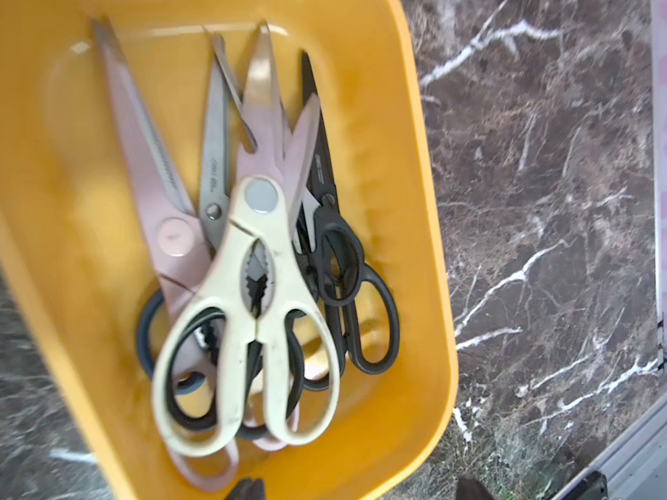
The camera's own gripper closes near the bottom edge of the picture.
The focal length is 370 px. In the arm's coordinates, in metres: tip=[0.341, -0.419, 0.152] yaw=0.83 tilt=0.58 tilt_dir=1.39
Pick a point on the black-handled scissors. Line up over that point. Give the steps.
Black-handled scissors: at (329, 245)
Where the gripper would land: (267, 372)
Error right in the image ≈ 0.043 m
Error up in the image ≈ 0.053 m
Image right, in the arm's axes = (cos(yaw), sin(yaw)) = (cos(0.83), sin(0.83)) = (0.675, 0.738)
Image up, in the arm's axes = (-sin(yaw), cos(yaw)) = (-0.738, 0.675)
Move = error right × image right + error up × image up = 0.043 × (0.675, 0.738) + 0.053 × (-0.738, 0.675) = (-0.010, 0.068) m
Goal = tip + move = (0.341, -0.419) + (-0.010, 0.068) = (0.331, -0.351) m
Distance to move = √((-0.010)² + 0.068²) = 0.069 m
Lined up to begin with (within 0.02 m)? 0.069 ≥ 0.02, so no
